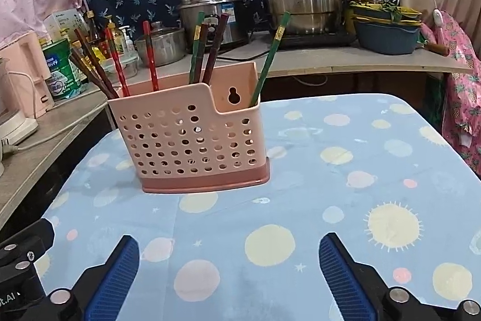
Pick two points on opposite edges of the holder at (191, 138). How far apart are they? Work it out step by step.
True size: about 15.9 cm
Edges: (180, 74), (200, 191)
Apparent size = sqrt((200 - 180)^2 + (191 - 74)^2) = 119 px
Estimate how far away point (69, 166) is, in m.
0.583
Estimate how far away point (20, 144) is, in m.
0.513
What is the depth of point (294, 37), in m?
0.802
